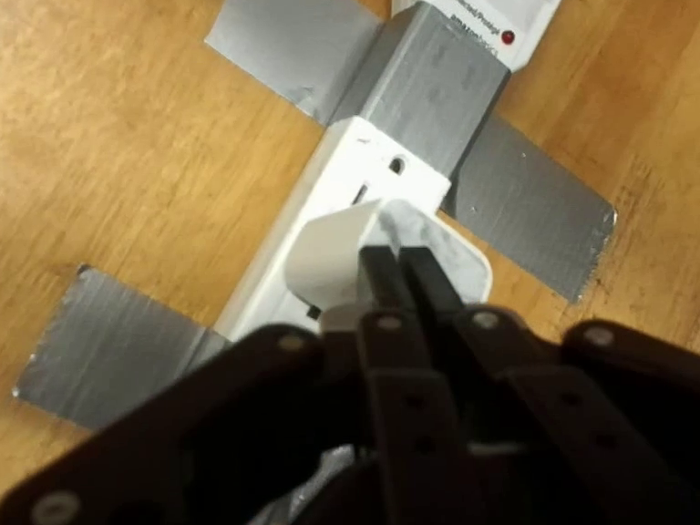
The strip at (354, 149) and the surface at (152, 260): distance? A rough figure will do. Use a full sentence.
Taking depth into account, the strip at (354, 149) and the surface at (152, 260) are 0.08 meters apart.
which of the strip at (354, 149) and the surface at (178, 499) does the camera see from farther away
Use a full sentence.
Checking the strip at (354, 149) against the surface at (178, 499), the farther from the camera turns out to be the strip at (354, 149).
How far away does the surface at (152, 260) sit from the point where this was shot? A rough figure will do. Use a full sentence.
Relative to the camera, the surface at (152, 260) sits at a depth of 0.22 meters.
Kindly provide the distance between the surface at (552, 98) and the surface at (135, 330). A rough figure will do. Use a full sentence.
The actual distance between the surface at (552, 98) and the surface at (135, 330) is close to 0.19 meters.
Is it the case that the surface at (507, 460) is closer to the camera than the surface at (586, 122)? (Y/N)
Y
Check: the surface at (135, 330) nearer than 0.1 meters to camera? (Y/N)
N
